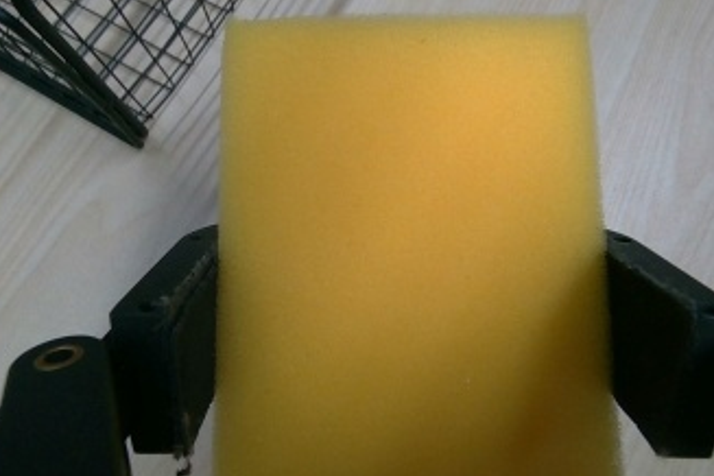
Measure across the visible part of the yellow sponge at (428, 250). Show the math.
Actual size ~ 6.7 cm
Opposite edges: (221, 250), (601, 250)
Size in pixels = 601 - 221 = 380 px
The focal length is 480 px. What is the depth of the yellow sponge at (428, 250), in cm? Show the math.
Depth = focal length * actual size / size in pixels = 480 * 6.7 / 380 = 8.5 cm
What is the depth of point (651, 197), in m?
0.180
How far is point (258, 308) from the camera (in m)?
0.081
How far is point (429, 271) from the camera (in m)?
0.081
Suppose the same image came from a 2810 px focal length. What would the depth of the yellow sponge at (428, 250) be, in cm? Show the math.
Depth = focal length * actual size / size in pixels = 2810 * 6.7 / 380 = 49.5 cm
